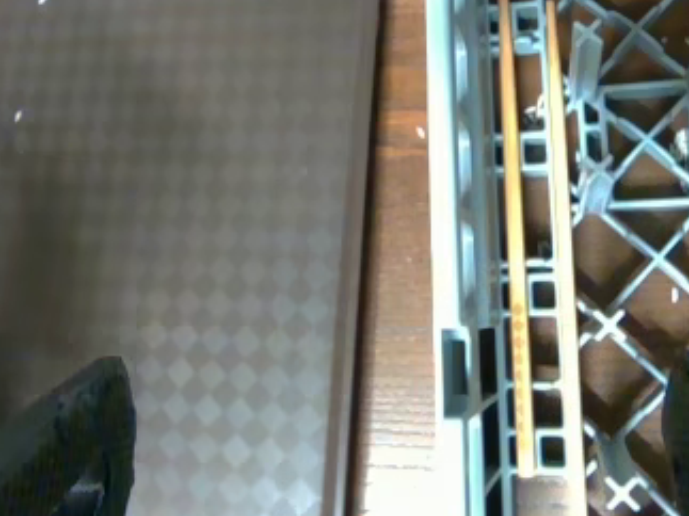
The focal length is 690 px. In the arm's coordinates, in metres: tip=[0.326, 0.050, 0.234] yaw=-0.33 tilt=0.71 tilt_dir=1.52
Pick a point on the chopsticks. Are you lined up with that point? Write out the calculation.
Chopsticks: pixel (515, 207)
Going straight down, the gripper lands at: (522, 362)
Gap right in the picture ≈ -0.001 m
Gap up in the picture ≈ 0.070 m
Picture right, in the arm's axes = (cos(yaw), sin(yaw)) = (cos(-0.33), sin(-0.33)) = (0.946, -0.324)
Picture up, in the arm's axes = (-sin(yaw), cos(yaw)) = (0.324, 0.946)
Move = gap right · picture right + gap up · picture up = -0.001 · (0.946, -0.324) + 0.070 · (0.324, 0.946) = (0.022, 0.067) m
Goal = tip + move = (0.326, 0.050) + (0.022, 0.067) = (0.348, 0.117) m
Length of the move = √(0.022² + 0.067²) = 0.071 m
Lined up (within 0.02 m)? 0.071 ≥ 0.02, so no
